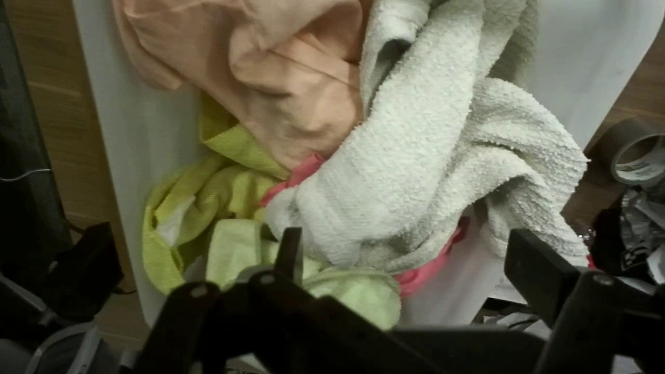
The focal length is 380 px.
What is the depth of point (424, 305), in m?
0.349
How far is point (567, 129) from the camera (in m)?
0.205
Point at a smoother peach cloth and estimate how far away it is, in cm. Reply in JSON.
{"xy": [266, 52], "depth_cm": 20.7}
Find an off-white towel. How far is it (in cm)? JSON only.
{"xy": [402, 179], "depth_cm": 20.5}
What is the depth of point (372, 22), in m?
0.200
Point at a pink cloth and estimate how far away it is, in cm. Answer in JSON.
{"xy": [305, 169], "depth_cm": 26.1}
